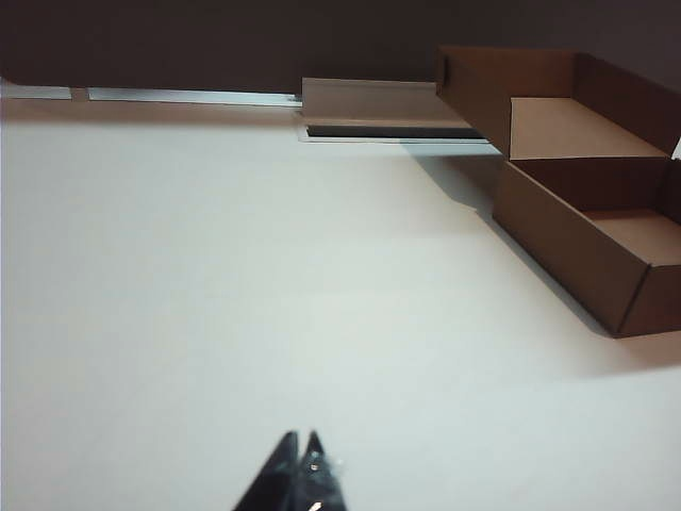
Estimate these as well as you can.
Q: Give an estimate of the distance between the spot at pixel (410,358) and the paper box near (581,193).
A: Around 305 millimetres.
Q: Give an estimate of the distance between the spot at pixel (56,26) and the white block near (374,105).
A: Around 456 millimetres.
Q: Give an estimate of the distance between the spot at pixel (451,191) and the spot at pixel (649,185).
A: Around 208 millimetres.
